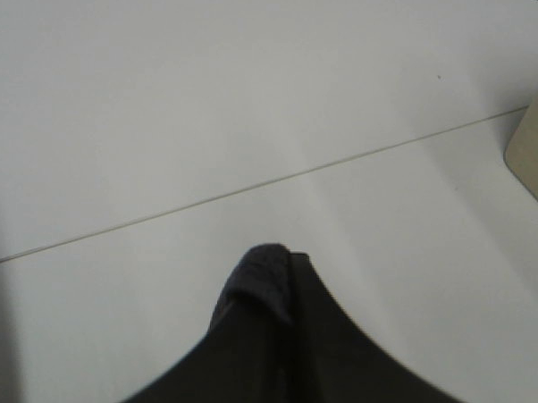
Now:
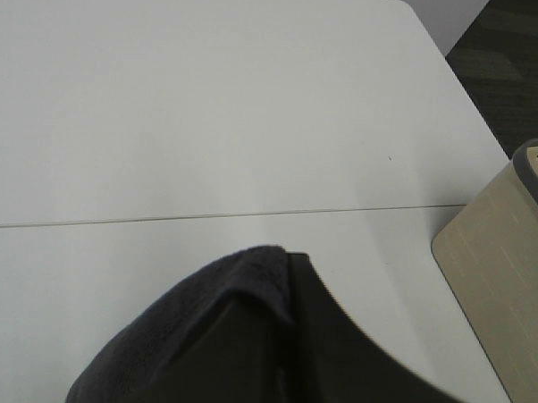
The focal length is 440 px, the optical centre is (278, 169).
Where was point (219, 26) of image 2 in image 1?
out of view
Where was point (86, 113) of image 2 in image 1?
[127, 118]
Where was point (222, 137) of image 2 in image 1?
[258, 105]
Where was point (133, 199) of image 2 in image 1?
[186, 185]
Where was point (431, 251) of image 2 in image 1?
[505, 164]
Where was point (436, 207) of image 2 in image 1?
[504, 115]
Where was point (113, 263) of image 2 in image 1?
[180, 247]
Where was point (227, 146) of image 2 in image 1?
[264, 113]
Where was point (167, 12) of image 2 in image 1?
[180, 0]
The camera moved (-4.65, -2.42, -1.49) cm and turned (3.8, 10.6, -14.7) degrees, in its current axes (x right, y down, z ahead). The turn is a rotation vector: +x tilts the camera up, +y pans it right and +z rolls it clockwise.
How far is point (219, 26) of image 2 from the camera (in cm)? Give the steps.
Same point in image 1: out of view, so can't triangulate
Estimated depth ~ 81.1 cm
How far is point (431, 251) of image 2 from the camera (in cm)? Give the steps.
Same point in image 1: (505, 164)
Lens distortion: small
Without the rotation = (505, 164) rotated by (-3.8, -10.6, 14.7) degrees = (402, 236)
Shift in x = 402 - 431 = -29 px
Pixels from centre = 402 - 278 = 124 px
Depth = (focal length * move right - pixels from centre * move ahead) / shift = (440 * (-4.65) - 124 * (-1.49)) / (-29) = (-2046 - (-184.76)) / (-29) = -1861.24 / (-29) = 64.2 cm
